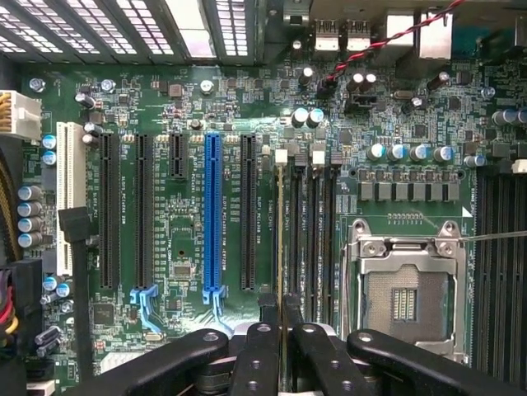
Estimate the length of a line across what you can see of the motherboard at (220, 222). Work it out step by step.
Actual size ≈ 26.7 cm
Edge pixels: (28, 227), (473, 217)
Size in the image = √((473 - 28)² + (227 - 217)²) = 445 px
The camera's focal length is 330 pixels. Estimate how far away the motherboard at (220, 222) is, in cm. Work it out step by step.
Depth = focal length × actual size / size in the image = 330 × 26.7 / 445 = 19.8 cm
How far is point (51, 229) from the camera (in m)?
0.194
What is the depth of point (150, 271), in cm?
19.1
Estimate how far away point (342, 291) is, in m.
0.197
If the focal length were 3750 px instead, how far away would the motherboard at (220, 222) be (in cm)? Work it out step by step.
Depth = focal length × actual size / size in the image = 3750 × 26.7 / 445 = 225.0 cm
